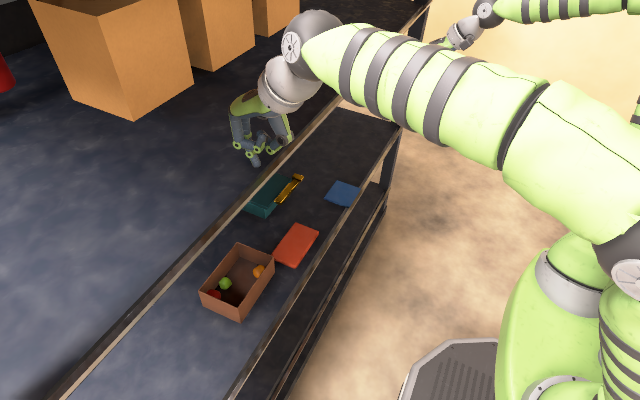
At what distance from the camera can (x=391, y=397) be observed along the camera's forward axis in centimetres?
143.4

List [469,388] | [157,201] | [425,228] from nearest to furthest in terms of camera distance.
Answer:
[157,201] → [469,388] → [425,228]

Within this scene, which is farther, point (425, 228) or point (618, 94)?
point (618, 94)

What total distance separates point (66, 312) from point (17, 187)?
0.28 metres

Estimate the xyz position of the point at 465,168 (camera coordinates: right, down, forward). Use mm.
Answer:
(920, -199, 2435)

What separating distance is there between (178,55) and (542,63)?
2690 millimetres

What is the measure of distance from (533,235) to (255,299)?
165.4 cm

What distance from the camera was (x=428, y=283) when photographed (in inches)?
70.98

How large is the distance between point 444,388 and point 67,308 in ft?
3.68

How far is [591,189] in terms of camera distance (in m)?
0.26

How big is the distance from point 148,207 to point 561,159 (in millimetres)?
543

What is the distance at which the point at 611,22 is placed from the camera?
2322 mm

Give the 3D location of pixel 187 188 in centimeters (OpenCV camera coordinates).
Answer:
(-21.6, -1.9, 62.7)

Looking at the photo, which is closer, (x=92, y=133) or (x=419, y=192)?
(x=92, y=133)

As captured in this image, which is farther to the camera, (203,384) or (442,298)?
(442,298)

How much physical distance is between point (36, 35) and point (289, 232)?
0.85 meters

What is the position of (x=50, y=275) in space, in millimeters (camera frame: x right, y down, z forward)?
(-350, 98, 499)

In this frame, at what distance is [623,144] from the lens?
25.4 cm

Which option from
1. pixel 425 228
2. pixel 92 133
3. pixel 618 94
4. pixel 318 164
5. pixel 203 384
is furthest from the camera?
pixel 618 94

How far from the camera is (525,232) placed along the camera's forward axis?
2.06m

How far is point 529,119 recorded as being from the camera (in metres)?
0.27

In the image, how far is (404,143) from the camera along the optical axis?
8.551 feet

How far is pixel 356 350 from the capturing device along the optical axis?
1558 mm
